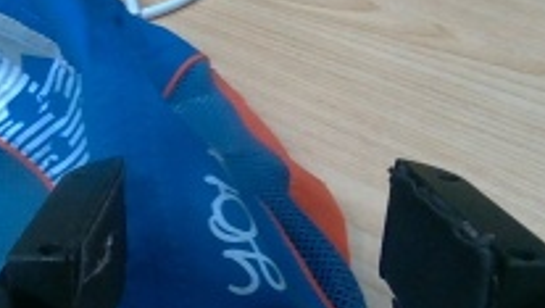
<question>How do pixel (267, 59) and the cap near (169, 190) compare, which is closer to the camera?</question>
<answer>the cap near (169, 190)</answer>
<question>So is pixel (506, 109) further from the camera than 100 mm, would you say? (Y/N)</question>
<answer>Y</answer>
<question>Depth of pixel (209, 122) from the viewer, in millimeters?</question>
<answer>196 mm</answer>
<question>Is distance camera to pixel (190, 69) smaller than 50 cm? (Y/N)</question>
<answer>Y</answer>
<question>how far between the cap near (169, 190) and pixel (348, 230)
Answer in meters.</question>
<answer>0.12 m</answer>
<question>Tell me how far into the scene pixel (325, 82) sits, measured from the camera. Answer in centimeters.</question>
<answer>26 cm</answer>
